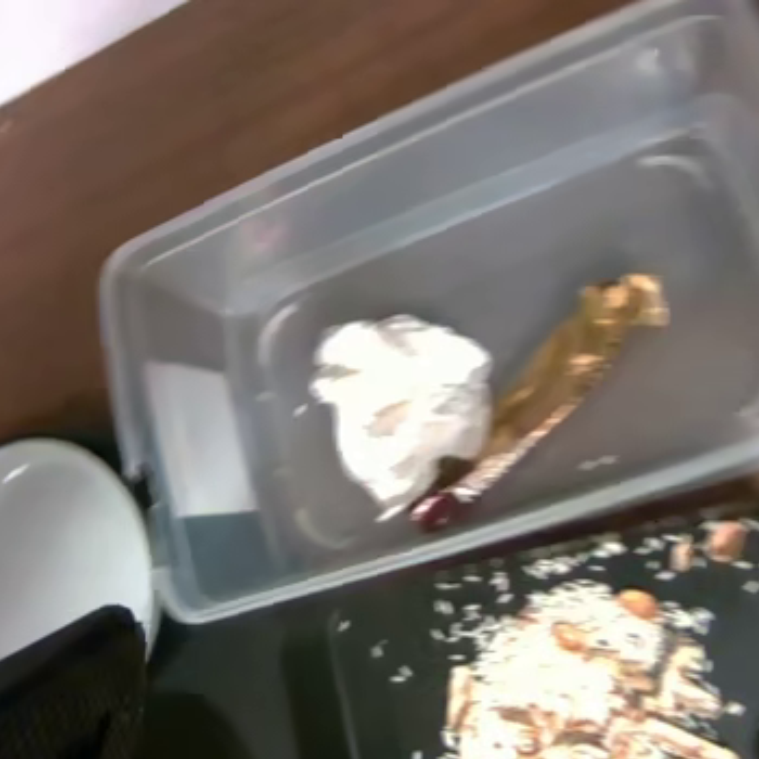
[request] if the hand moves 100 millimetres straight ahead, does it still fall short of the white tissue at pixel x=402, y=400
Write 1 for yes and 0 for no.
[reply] 1
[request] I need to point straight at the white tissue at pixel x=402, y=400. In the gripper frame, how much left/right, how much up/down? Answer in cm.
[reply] 3.8 centimetres to the left, 7.8 centimetres down
